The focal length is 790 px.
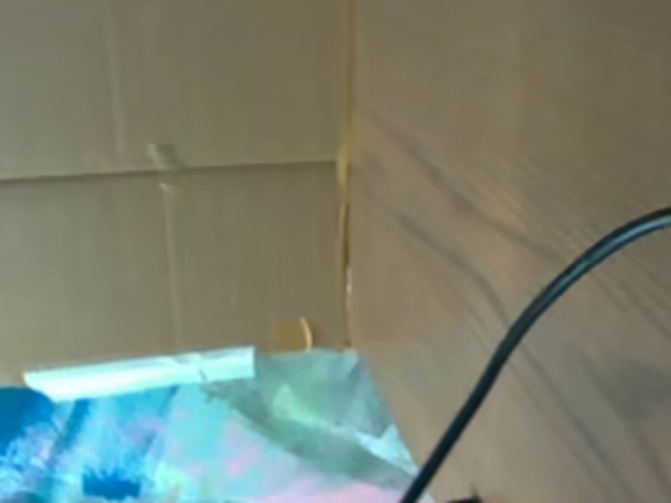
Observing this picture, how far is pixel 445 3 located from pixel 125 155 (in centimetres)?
36.8

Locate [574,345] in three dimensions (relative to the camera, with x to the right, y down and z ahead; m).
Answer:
(0.115, 0.045, 0.373)

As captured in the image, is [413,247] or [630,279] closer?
[630,279]

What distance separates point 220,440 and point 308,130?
0.37 meters

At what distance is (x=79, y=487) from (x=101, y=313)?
0.22 m

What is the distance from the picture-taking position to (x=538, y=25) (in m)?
0.39

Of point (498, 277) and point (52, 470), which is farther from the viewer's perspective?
point (52, 470)

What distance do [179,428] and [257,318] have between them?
0.519 ft

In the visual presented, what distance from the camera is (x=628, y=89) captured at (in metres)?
0.31

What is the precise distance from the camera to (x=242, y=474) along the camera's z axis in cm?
93.2

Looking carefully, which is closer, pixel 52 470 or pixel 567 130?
pixel 567 130

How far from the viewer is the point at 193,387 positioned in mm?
871

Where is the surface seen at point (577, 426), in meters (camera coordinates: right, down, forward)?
(0.118, 0.085, 0.376)

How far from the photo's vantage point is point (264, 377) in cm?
88.5

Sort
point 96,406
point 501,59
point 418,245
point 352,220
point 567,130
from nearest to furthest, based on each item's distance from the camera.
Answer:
point 567,130 → point 501,59 → point 418,245 → point 352,220 → point 96,406

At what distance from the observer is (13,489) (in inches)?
34.23

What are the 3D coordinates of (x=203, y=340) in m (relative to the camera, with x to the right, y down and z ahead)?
(-0.137, 0.094, 0.846)

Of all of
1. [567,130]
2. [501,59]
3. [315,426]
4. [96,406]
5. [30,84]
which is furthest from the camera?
[315,426]

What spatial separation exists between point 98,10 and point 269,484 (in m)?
0.56

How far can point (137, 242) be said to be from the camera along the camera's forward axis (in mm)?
789

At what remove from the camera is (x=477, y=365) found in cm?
49.8

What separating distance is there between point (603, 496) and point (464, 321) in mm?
179

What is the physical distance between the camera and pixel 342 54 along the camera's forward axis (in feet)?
2.49
